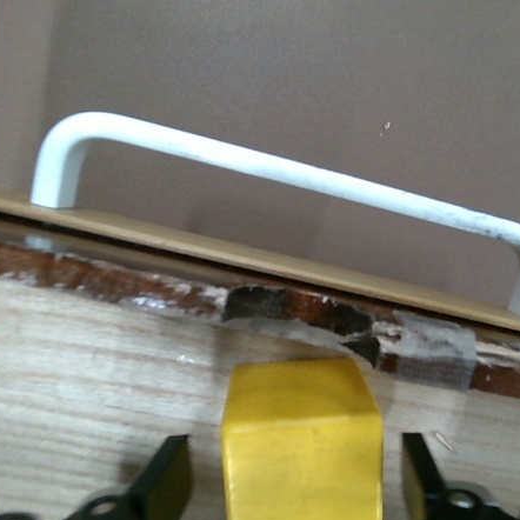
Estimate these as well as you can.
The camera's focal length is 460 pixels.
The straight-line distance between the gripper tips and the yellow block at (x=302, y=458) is 30 mm.
